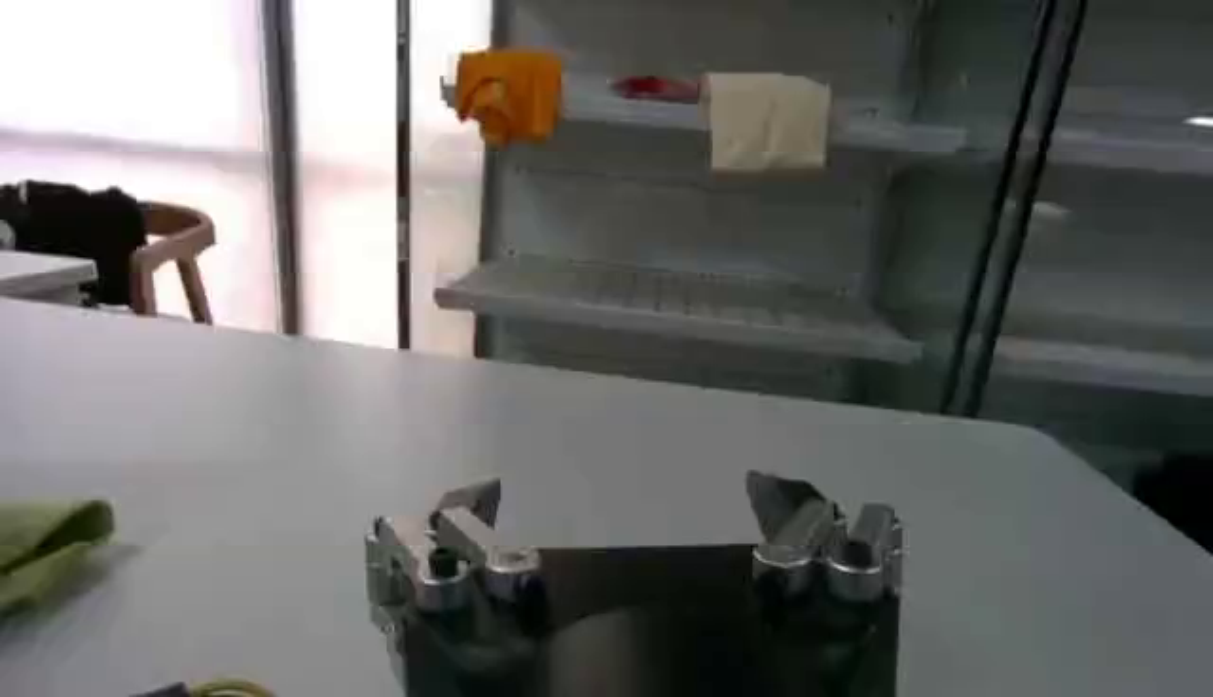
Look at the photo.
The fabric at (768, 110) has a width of 0.193 m.
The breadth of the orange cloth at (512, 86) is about 0.180 m.
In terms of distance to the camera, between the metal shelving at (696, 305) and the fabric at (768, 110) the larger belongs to the metal shelving.
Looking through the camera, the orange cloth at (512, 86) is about 1.058 m away.
